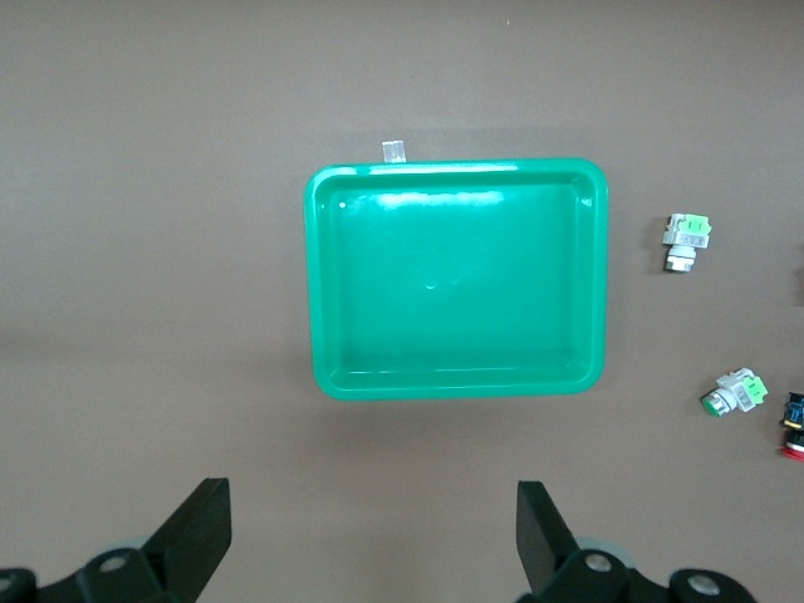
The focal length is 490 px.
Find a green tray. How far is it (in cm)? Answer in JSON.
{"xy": [456, 273], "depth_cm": 56.7}
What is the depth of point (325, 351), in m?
0.548
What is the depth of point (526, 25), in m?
0.530
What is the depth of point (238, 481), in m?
0.598
